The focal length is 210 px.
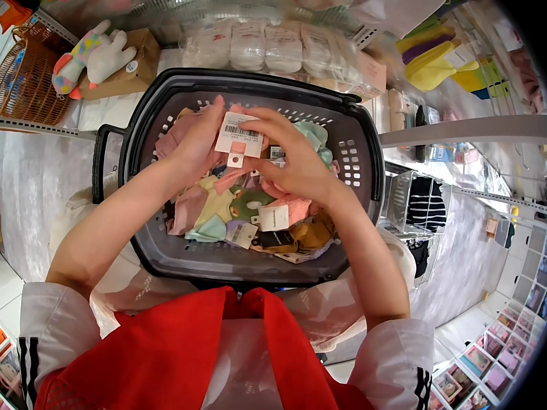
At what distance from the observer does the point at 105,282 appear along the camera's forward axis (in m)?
0.228

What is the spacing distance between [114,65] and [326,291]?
675 millimetres

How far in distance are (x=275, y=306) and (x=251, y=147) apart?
0.191 metres

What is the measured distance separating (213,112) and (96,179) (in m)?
0.268

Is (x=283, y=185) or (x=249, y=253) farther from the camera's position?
(x=249, y=253)

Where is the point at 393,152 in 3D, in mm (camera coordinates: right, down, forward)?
(438, -186, 657)

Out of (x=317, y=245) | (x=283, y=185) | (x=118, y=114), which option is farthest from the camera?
(x=118, y=114)

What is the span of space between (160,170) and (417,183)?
0.838 meters

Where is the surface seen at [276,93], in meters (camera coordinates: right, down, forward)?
(0.010, -0.190, 0.326)

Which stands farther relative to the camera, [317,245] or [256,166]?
[317,245]

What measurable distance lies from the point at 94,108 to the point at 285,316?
2.518 feet

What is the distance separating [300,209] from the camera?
0.464 m

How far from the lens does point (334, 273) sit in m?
0.402

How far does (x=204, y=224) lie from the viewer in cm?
42.4

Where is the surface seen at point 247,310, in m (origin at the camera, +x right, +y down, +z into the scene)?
(-0.035, 0.156, 0.283)

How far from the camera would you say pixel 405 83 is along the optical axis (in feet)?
1.967

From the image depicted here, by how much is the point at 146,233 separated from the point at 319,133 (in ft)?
1.375

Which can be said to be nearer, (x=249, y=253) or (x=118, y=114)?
(x=249, y=253)

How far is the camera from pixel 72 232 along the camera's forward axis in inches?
6.17

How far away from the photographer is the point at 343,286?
0.327 m

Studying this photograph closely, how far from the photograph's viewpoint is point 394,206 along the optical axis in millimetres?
775

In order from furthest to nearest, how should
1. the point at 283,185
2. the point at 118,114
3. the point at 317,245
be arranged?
the point at 118,114 → the point at 317,245 → the point at 283,185

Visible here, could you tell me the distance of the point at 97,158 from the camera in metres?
0.276
